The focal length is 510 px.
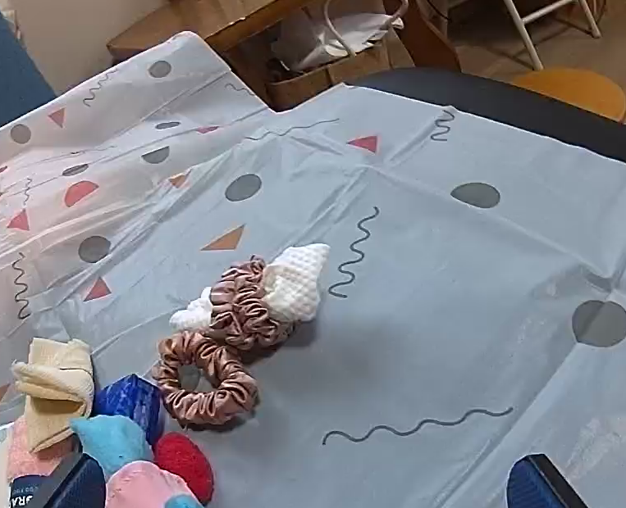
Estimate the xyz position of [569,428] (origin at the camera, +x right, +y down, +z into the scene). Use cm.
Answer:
(11.2, 7.3, 18.8)

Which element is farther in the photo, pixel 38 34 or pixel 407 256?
pixel 38 34

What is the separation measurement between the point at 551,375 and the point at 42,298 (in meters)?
0.377

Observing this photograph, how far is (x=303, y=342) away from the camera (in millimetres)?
275

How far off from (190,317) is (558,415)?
207 millimetres

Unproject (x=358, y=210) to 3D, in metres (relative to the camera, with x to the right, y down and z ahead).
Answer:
(0.030, -0.029, 0.332)

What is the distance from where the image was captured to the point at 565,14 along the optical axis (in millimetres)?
1460

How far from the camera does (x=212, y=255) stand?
14.06 inches

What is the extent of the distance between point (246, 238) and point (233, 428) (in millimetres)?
147

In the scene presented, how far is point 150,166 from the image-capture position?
488 millimetres

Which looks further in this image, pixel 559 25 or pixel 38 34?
pixel 559 25

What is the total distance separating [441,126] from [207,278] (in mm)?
208

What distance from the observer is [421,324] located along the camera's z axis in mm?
256

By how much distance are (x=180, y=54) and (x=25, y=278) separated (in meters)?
0.402

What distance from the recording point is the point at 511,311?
0.241 m

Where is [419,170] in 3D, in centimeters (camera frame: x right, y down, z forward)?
(7.3, -5.8, 34.0)

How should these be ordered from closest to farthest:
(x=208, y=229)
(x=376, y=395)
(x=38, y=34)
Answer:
(x=376, y=395), (x=208, y=229), (x=38, y=34)

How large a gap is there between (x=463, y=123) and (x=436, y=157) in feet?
0.151

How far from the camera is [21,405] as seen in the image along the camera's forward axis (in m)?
0.319

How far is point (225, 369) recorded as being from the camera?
25.9 cm

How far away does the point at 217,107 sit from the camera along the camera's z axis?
624mm

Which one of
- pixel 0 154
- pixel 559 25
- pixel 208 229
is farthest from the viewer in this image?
pixel 559 25

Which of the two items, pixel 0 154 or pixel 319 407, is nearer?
pixel 319 407
